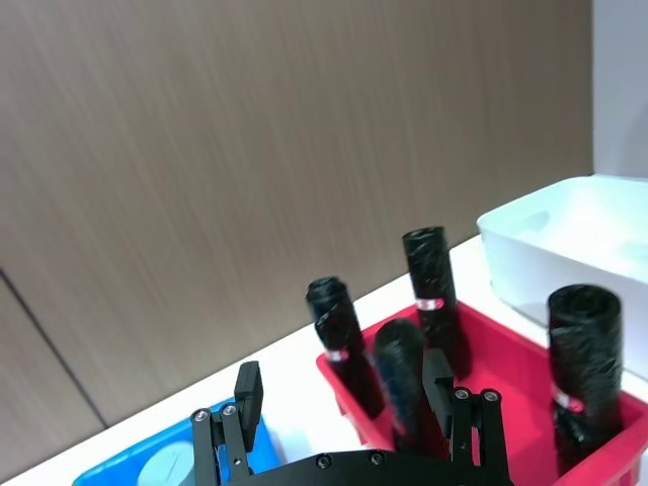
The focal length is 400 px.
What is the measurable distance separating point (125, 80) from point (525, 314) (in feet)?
1.820

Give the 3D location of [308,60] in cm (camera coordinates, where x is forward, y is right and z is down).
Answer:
(52.8, -2.3, -23.6)

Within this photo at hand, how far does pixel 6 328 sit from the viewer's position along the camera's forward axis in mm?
442

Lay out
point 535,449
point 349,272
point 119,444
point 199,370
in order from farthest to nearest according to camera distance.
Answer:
point 349,272 → point 199,370 → point 119,444 → point 535,449

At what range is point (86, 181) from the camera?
44.7 centimetres

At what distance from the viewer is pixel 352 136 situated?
583 millimetres

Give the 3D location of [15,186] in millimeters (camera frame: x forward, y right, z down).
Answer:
(419, -329, -54)

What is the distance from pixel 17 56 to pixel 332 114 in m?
0.359

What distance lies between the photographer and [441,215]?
692mm

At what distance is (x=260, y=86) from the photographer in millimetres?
509

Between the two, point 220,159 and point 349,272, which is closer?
point 220,159

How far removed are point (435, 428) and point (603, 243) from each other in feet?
1.456

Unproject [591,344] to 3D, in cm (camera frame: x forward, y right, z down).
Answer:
(24.3, 16.3, 6.6)

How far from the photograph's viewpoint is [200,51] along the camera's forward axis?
0.469 m

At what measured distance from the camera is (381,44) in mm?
569

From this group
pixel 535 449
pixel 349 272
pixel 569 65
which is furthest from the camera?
pixel 569 65

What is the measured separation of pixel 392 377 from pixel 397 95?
0.460 m

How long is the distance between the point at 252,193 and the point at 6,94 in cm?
27.6

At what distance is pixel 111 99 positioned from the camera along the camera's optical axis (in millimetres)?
441

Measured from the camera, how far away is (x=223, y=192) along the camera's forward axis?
1.698ft

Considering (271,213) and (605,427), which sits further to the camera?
(271,213)

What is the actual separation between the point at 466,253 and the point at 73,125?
59.8 centimetres

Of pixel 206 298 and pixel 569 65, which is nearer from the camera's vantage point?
pixel 206 298
